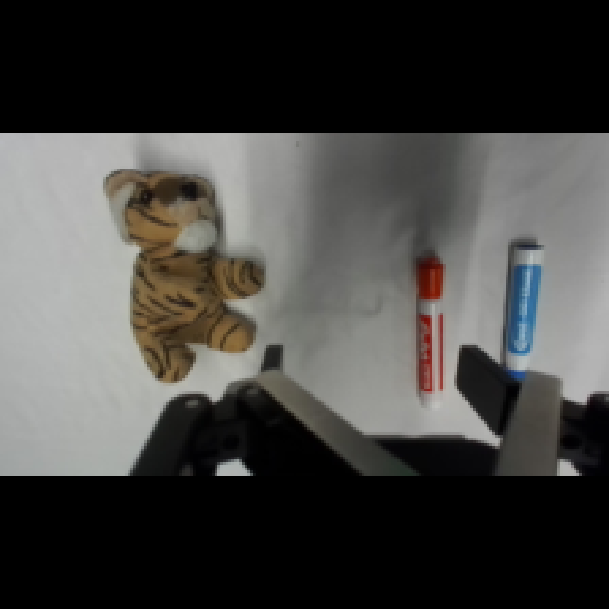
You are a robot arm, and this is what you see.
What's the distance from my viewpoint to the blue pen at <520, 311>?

Approximately 24.6 centimeters

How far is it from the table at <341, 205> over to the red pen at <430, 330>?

Approximately 11.9 centimeters

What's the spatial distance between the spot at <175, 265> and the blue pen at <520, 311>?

Approximately 25.5 centimeters

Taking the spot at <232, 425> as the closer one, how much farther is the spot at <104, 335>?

Approximately 19.4 centimeters

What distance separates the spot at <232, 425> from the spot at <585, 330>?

Approximately 29.6 centimeters

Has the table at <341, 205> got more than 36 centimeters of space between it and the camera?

Nope

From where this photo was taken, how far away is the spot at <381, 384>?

Approximately 29.1 centimeters

